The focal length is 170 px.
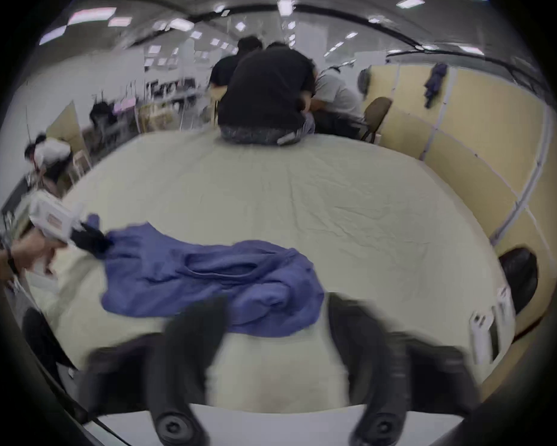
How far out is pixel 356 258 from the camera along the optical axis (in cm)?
29.0

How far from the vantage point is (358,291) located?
9.64 inches

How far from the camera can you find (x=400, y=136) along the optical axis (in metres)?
1.45

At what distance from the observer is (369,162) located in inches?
23.00

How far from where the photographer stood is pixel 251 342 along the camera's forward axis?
19.2 cm

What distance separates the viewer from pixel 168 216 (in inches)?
13.37

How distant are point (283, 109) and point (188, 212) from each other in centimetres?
51.3

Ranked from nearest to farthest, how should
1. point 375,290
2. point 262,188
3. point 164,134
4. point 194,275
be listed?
1. point 194,275
2. point 375,290
3. point 262,188
4. point 164,134

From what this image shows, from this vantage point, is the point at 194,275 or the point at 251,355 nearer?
the point at 251,355

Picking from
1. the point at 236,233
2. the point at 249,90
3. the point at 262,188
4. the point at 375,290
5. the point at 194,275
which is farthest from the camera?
the point at 249,90

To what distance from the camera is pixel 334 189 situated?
0.43 m

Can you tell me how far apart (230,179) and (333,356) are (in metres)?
0.45

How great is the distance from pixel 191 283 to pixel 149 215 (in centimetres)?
24.9

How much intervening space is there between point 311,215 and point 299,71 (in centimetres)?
66.9

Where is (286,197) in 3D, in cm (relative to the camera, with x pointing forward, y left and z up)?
(39.9, -1.8, 6.0)

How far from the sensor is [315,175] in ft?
1.57

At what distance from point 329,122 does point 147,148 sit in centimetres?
124.2

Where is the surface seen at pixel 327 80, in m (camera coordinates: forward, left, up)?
(0.856, -0.330, 0.958)

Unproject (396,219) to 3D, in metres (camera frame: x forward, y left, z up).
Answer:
(0.366, -0.301, 0.008)

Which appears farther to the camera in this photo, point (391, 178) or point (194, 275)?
point (391, 178)

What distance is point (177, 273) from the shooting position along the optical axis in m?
0.22

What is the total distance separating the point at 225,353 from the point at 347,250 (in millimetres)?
265

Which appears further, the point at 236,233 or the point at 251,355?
the point at 236,233
